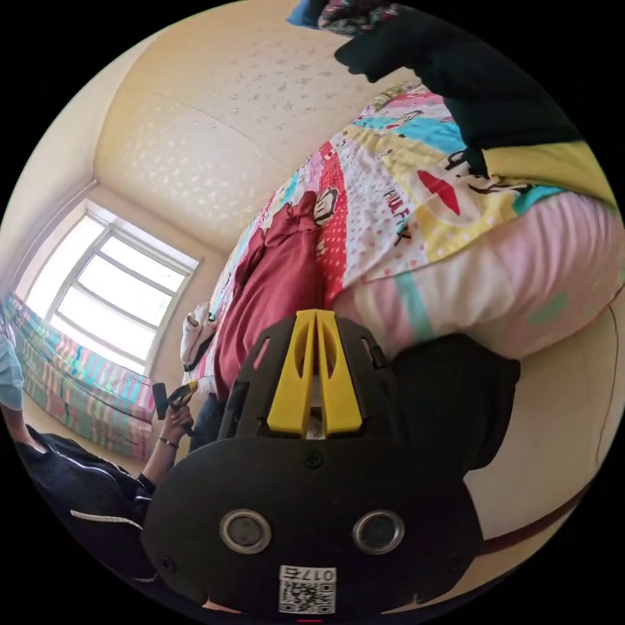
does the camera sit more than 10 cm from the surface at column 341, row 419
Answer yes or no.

No.

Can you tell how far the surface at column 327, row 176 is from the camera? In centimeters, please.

54.9 cm.

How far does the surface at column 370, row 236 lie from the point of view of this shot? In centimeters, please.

21.6 cm.

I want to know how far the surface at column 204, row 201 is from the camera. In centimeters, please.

149.1 cm.

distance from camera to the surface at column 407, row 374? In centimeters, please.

16.0 cm.

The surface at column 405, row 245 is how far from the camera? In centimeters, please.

17.0 cm.

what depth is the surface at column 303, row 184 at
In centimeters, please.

85.2 cm.

